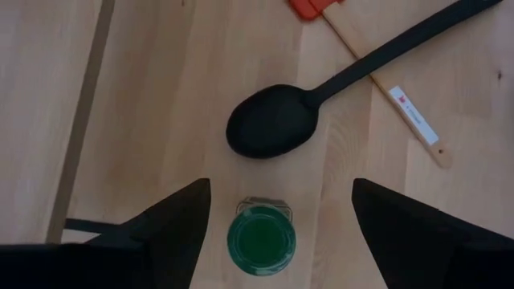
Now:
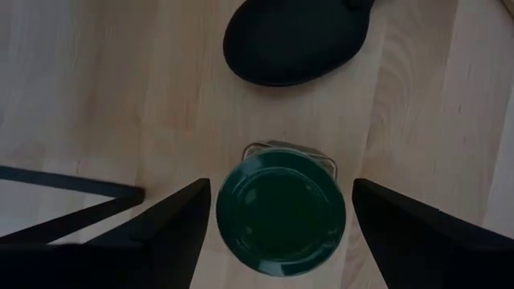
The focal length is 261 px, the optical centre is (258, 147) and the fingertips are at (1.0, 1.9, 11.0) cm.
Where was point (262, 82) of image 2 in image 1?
[250, 155]
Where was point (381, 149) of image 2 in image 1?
[330, 199]
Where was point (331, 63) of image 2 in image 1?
[294, 143]
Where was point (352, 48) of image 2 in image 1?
[307, 134]
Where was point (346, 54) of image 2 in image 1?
[304, 137]
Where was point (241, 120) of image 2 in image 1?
[234, 180]
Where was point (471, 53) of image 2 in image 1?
[382, 137]
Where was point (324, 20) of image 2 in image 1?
[289, 116]
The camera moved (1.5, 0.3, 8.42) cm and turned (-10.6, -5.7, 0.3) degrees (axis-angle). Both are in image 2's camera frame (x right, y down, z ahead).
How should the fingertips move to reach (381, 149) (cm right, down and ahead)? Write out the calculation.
Same point in image 1: (330, 199)
Lens distortion: small
With the camera's turn undone = (330, 199) rotated by (10.6, 5.7, -0.3) degrees = (357, 150)
Disparity in x = 357 − 381 = -24 px
Pixels from centre = 357 − 258 = 99 px
Depth = (focal length × move right − pixels from centre × move ahead) ÷ disparity = (261 × 1.5 − 99 × 8.42) ÷ (-24) = (391.5 − 833.58) ÷ (-24) = -442.08 ÷ (-24) = 18.4 cm
Right of the camera = (x − centre x) × depth ÷ focal length = (381 − 258) × 18.4 ÷ 261 = 8.7 cm
Down from the camera = (y − centre y) × depth ÷ focal length = (149 − 147) × 18.4 ÷ 261 = 0.1 cm
Offset = (right, down, depth) − fingertips = (8.7, 0.1, 18.4) − (1.0, 1.9, 11.0) = (7.7, -1.8, 7.4) cm
Is that point where the fingertips would close? no
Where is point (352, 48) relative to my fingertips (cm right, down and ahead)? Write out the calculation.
Same point in image 1: (307, 134)
Lens distortion: small
With the camera's turn undone = (307, 134) rotated by (10.6, 5.7, -0.3) degrees = (336, 83)
Disparity in y = 83 − 48 = 35 px
Pixels from centre = 83 − 147 = -64 px
Depth = (focal length × move down − pixels from centre × move ahead) ÷ disparity = (261 × 0.3 − (-64) × 8.42) ÷ 35 = (78.3 − (-538.88)) ÷ 35 = 617.18 ÷ 35 = 17.6 cm
Right of the camera = (x − centre x) × depth ÷ focal length = (352 − 258) × 17.6 ÷ 261 = 6.3 cm
Down from the camera = (y − centre y) × depth ÷ focal length = (48 − 147) × 17.6 ÷ 261 = -6.7 cm
Offset = (right, down, depth) − fingertips = (6.3, -6.7, 17.6) − (1.0, 1.9, 11.0) = (5.3, -8.6, 6.6) cm
Is that point where the fingertips would close? no
